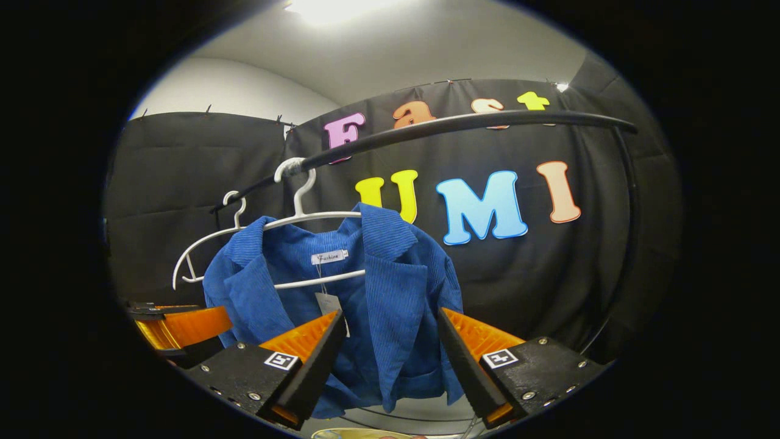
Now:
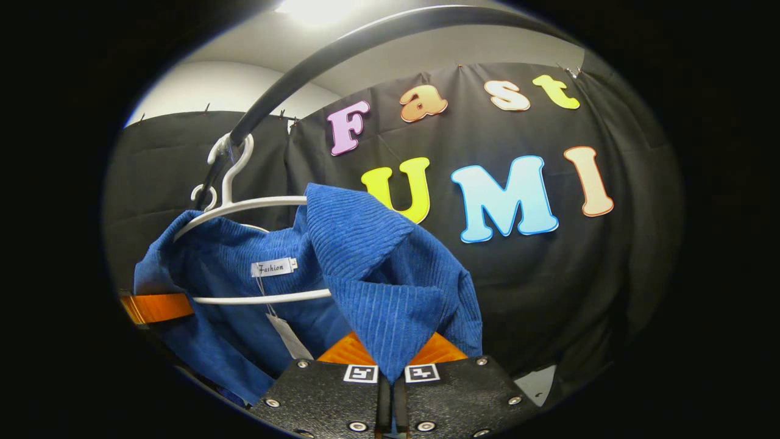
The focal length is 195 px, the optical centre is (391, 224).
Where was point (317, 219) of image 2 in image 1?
[369, 227]
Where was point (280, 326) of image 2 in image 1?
[326, 301]
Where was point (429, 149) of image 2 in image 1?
[417, 162]
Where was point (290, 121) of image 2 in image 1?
[286, 126]
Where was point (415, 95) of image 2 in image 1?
[408, 110]
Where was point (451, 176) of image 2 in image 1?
[436, 187]
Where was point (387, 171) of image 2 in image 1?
[380, 180]
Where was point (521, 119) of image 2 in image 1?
[502, 137]
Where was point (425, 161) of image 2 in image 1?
[414, 173]
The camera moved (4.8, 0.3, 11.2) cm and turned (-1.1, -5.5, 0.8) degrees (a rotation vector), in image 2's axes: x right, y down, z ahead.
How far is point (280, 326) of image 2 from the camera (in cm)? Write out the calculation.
In image 1: (326, 301)
Lens distortion: too large to triangulate
Depth by eye ≈ 15.2 cm
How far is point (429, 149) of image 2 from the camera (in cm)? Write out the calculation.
In image 1: (417, 162)
Lens distortion: too large to triangulate
Depth by eye ≈ 73.9 cm
